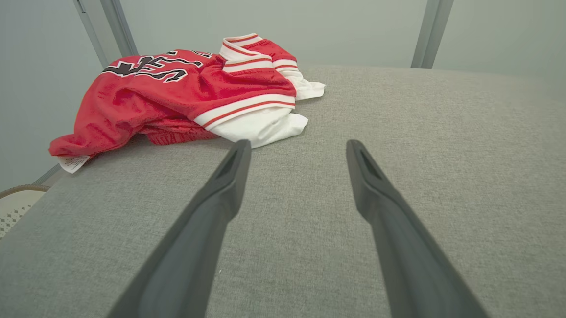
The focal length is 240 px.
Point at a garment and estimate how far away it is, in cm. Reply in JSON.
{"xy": [179, 96], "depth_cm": 26.7}
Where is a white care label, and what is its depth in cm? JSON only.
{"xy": [70, 163], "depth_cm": 25.8}
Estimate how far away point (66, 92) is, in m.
0.66
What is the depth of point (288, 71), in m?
0.36
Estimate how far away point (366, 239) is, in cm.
18.6
